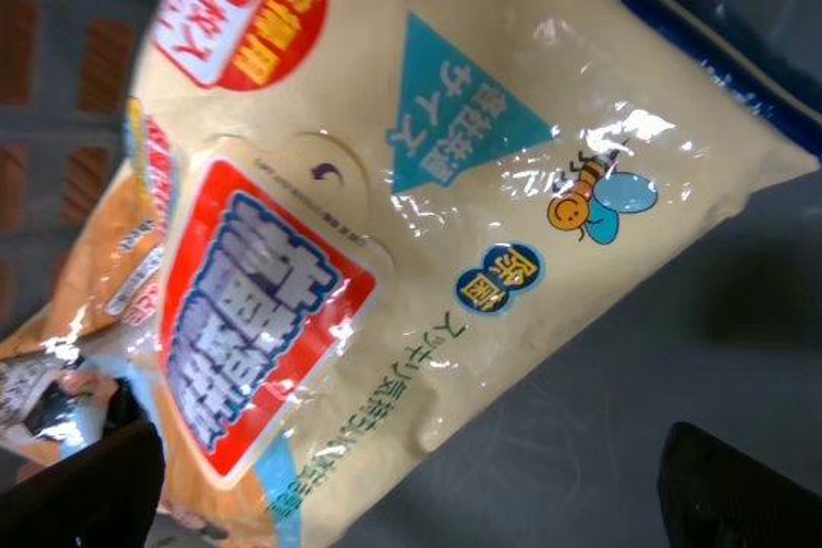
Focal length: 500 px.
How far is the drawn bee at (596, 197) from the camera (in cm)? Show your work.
True size ≈ 1.4 cm
Edge pixels: (564, 230), (622, 172)
Apparent size = √((622 - 564)² + (230 - 172)²) = 82 px
Depth = focal length × true size / apparent size = 500 × 1.4 / 82 = 8.5 cm
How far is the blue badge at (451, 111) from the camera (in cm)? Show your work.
True size ≈ 2.6 cm
Edge pixels: (393, 182), (484, 72)
Apparent size = √((484 - 393)² + (182 - 72)²) = 143 px
Depth = focal length × true size / apparent size = 500 × 2.6 / 143 = 9.1 cm
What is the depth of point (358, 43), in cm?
8.9
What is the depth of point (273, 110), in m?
0.10
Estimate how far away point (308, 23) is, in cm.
9.1
